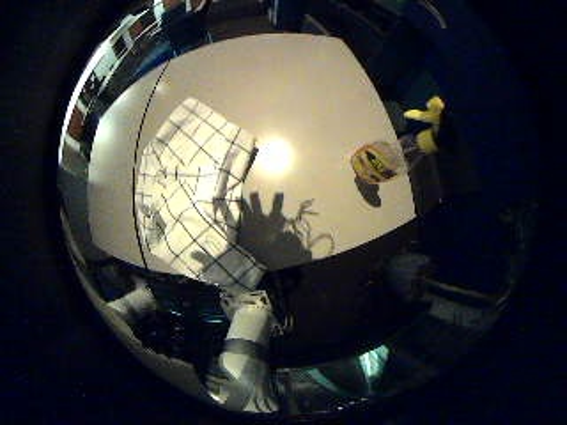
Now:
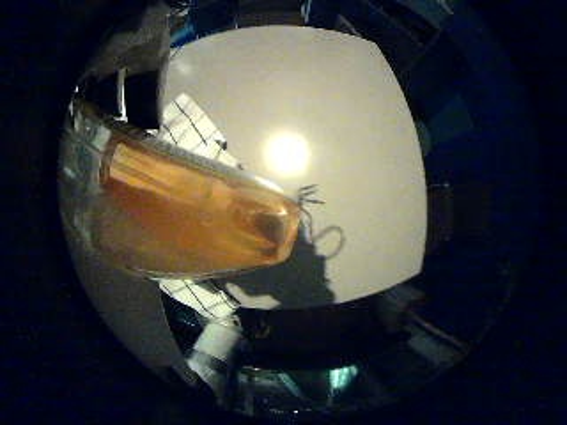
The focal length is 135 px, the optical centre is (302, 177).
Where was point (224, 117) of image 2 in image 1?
[230, 113]
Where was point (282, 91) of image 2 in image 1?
[273, 88]
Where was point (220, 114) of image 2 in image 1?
[227, 111]
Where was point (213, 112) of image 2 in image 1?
[220, 110]
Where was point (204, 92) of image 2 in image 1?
[207, 97]
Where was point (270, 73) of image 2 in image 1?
[260, 76]
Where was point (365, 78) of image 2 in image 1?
[336, 70]
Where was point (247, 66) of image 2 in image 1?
[239, 72]
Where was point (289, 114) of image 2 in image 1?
[282, 104]
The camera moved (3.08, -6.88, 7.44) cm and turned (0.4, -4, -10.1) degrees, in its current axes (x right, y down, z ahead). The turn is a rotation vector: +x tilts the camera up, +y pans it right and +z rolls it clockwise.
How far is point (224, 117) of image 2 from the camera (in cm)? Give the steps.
Match in image 1: (230, 113)
Lens distortion: too large to triangulate
Estimated depth ≈ 24.2 cm
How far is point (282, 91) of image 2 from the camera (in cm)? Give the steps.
Match in image 1: (273, 88)
Lens distortion: too large to triangulate
Estimated depth ≈ 26.7 cm
